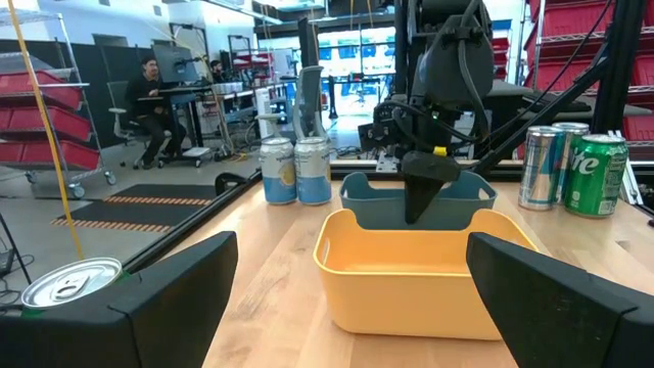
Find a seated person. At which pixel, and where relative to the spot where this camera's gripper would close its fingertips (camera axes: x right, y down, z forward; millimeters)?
(146, 90), offset (-2262, -1204, 3930)

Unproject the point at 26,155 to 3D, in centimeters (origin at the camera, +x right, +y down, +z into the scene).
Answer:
(-295.5, -30.1, 318.7)

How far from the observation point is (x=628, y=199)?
592 mm

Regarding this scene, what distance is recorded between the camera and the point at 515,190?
659 mm

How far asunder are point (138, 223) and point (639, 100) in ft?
13.31

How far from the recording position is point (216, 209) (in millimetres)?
643

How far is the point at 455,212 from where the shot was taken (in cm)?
41.6

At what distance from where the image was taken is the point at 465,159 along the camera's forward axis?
854 millimetres

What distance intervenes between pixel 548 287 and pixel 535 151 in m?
0.57

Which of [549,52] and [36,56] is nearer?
[549,52]

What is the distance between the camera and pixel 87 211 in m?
3.01

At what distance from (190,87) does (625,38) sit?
420.7 cm

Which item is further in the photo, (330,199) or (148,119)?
(148,119)

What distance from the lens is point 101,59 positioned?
13.234 feet

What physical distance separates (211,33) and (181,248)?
205.72 inches

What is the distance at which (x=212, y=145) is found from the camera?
446.2 centimetres

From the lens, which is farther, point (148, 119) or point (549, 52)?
point (148, 119)

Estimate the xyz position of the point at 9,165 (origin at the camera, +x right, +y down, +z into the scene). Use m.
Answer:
(-3.148, -0.214, 3.225)
